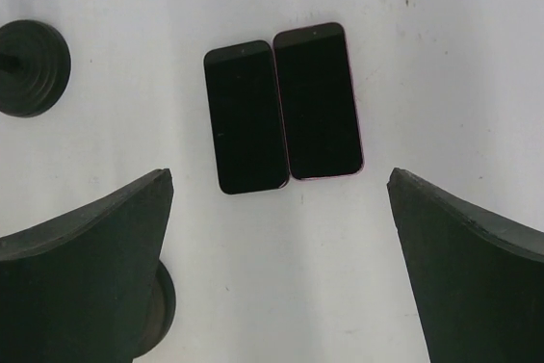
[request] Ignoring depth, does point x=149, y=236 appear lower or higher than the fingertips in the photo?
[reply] lower
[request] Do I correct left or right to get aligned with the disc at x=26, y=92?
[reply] left
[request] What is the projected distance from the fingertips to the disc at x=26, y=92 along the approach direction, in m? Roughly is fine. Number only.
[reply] 0.22
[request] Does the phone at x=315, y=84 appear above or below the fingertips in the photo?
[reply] above
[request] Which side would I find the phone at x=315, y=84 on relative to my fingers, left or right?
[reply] right
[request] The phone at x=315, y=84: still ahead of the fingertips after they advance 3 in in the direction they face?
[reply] yes
